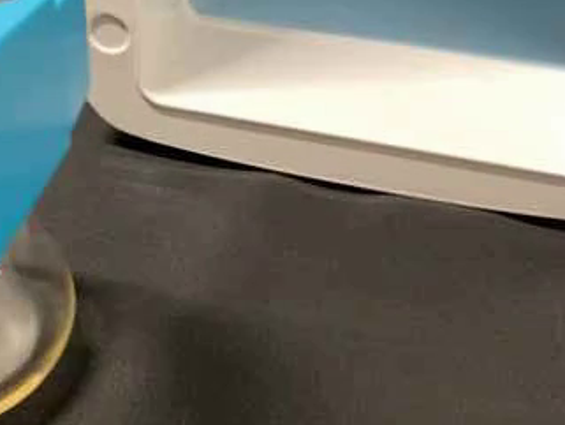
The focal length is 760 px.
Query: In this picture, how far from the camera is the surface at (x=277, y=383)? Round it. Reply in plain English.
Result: Roughly 27 centimetres.
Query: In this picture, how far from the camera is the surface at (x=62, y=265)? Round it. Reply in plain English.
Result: Roughly 29 centimetres.
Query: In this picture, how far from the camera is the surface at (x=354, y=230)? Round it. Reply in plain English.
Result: Roughly 33 centimetres.
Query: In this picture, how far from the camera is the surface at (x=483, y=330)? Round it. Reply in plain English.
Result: Roughly 29 centimetres.
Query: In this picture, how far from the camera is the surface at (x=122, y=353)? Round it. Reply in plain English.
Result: Roughly 27 centimetres.
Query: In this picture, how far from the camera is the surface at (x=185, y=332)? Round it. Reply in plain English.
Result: Roughly 28 centimetres.
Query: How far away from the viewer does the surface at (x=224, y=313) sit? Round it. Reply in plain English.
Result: Somewhere near 29 centimetres.
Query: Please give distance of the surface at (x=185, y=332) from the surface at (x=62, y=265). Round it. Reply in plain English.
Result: That's roughly 6 centimetres.
